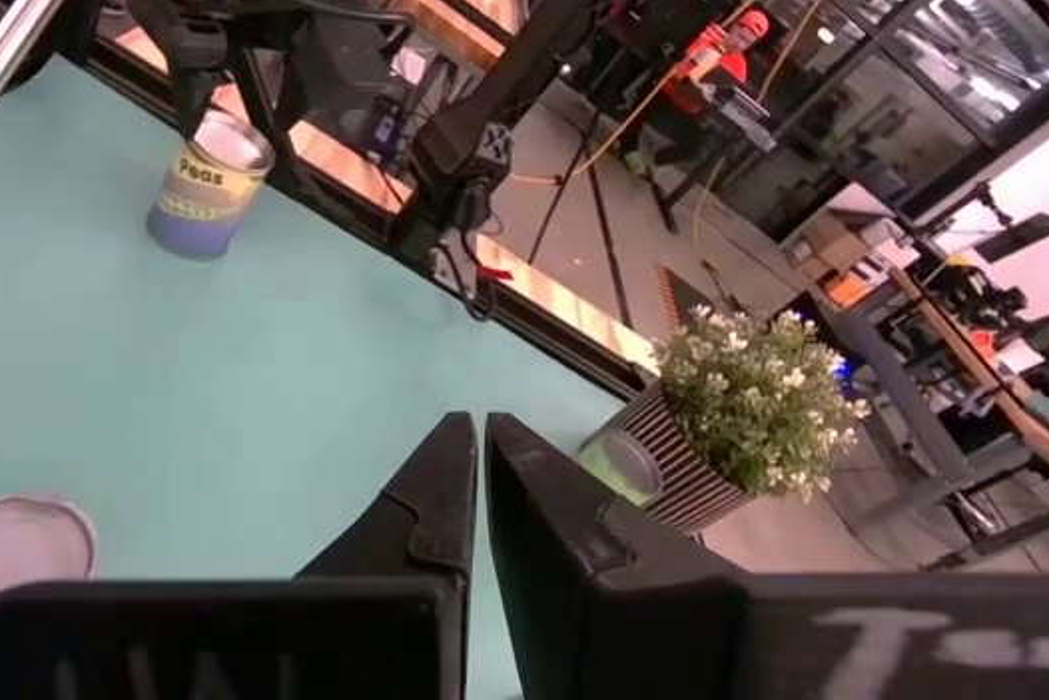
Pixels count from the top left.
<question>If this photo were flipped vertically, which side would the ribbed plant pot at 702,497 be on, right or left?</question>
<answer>right</answer>
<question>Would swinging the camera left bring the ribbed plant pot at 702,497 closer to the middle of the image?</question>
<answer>no</answer>
